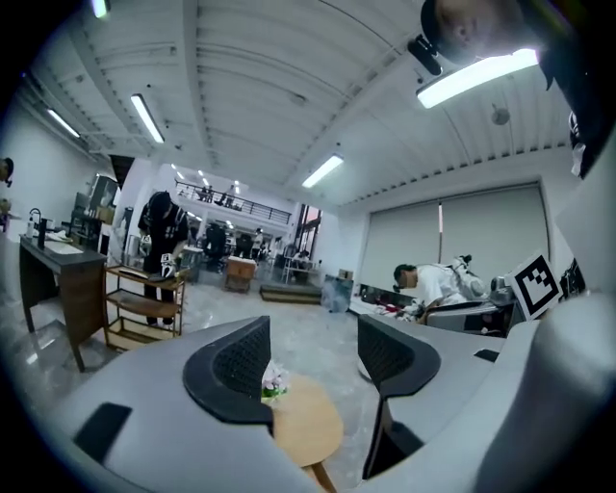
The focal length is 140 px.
Of pixel 343,353 and pixel 195,146, the one farther from the camera is pixel 195,146.
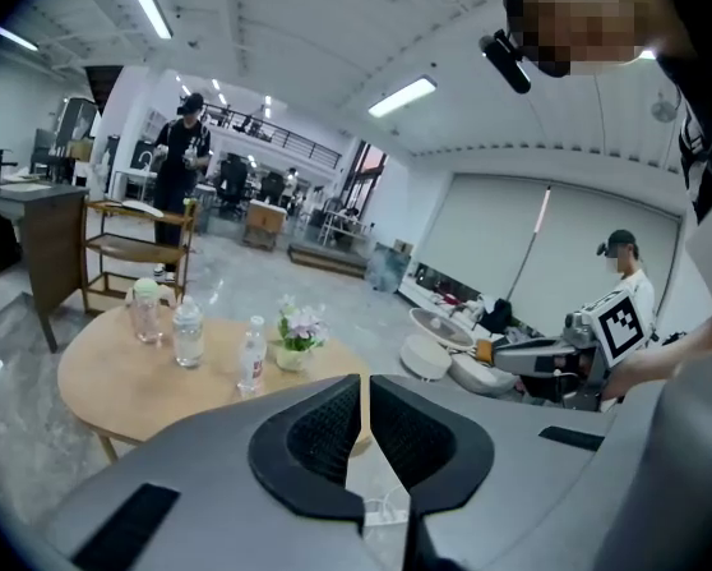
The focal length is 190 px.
Of pixel 274,387 and pixel 526,185, the one farther from the camera is pixel 526,185.
